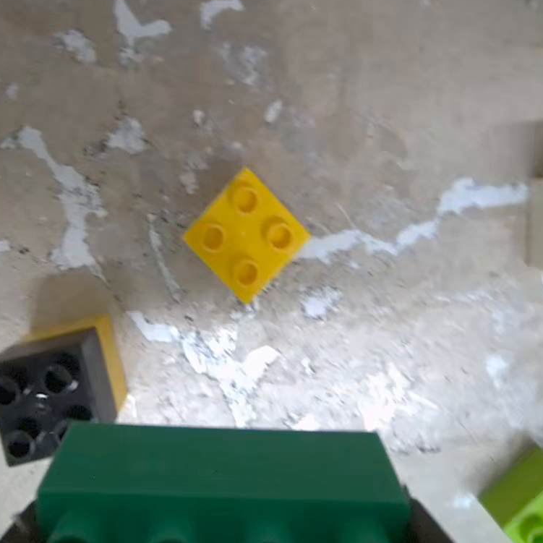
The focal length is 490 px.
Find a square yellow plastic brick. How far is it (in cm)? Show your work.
Position in the image: (246, 235)
Opposite edges: (212, 201), (280, 270)
Apparent size = √((280 − 212)² + (270 − 201)²) = 97 px
True size ≈ 3.2 cm
Depth = focal length × true size / apparent size = 490 × 3.2 / 97 = 16.2 cm
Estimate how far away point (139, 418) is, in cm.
19.2
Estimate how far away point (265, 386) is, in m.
0.191
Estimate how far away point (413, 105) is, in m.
0.180
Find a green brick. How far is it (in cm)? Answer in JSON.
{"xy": [222, 536], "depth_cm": 8.0}
